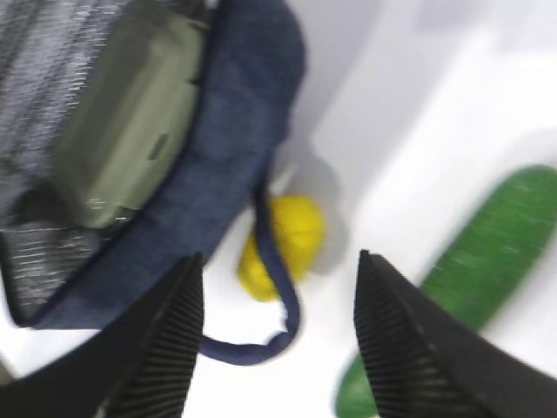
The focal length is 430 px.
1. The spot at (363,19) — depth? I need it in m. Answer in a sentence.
The camera is separated from the spot at (363,19) by 0.281m.
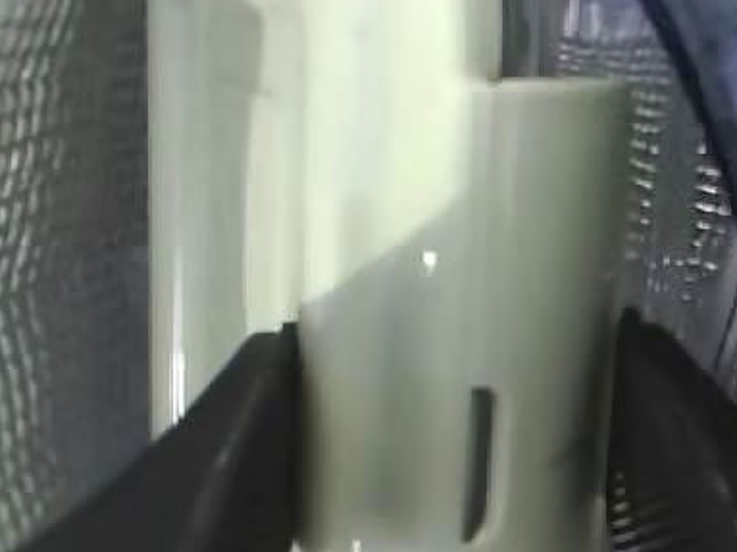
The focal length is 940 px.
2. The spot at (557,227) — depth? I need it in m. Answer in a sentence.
The camera is separated from the spot at (557,227) by 0.098m.
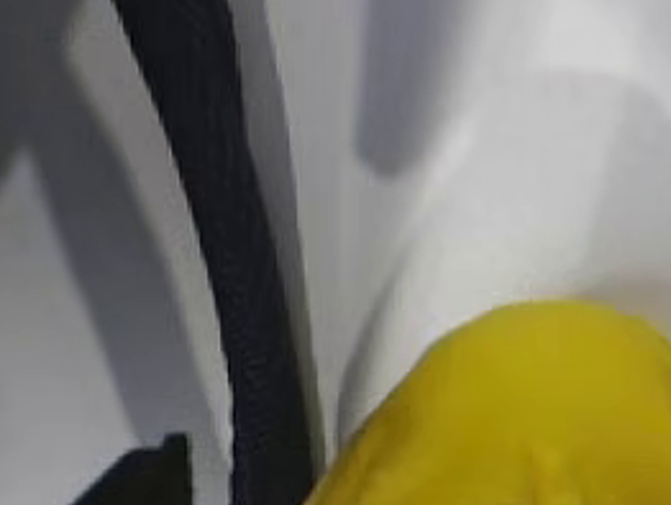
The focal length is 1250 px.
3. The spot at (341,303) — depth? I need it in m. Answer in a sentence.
The camera is separated from the spot at (341,303) by 0.173m.
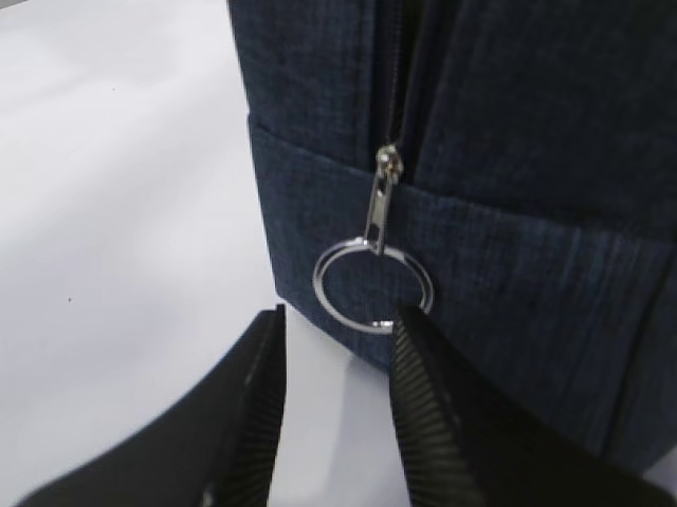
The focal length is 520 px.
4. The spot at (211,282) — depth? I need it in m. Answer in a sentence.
The camera is separated from the spot at (211,282) by 0.221m.
